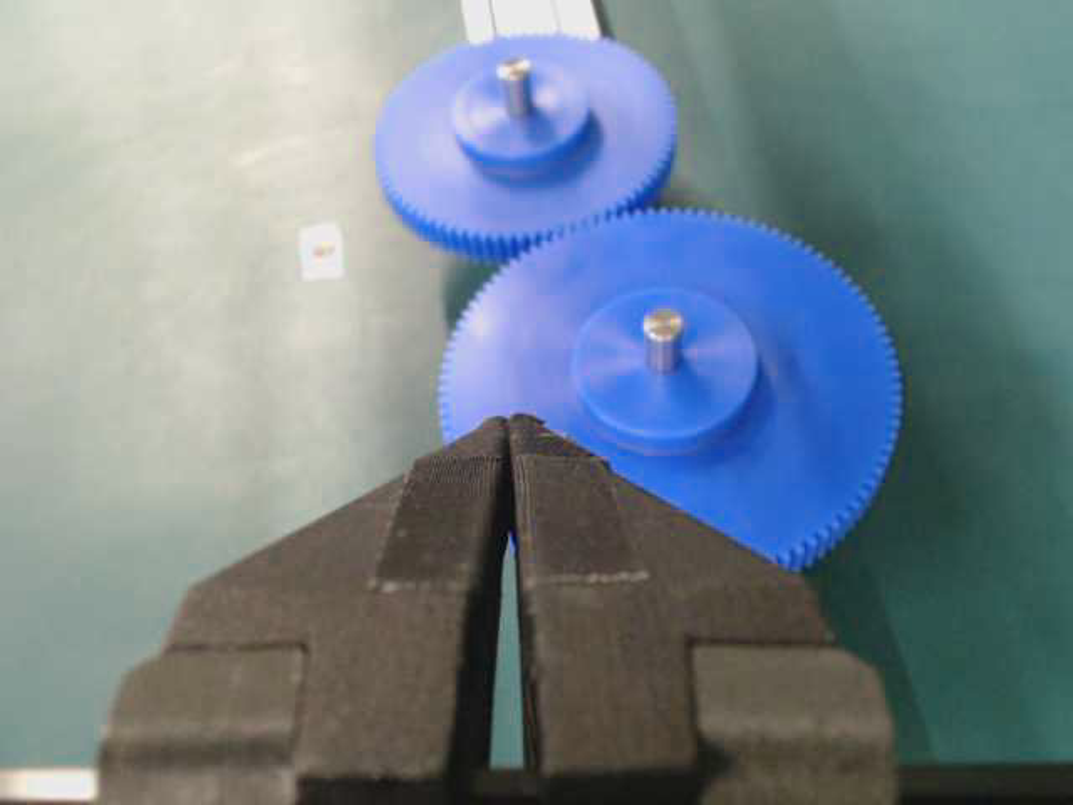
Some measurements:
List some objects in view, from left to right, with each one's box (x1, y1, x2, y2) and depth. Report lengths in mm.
- large blue plastic gear: [376, 35, 676, 262], 423 mm
- large blue plastic gear: [439, 211, 902, 570], 351 mm

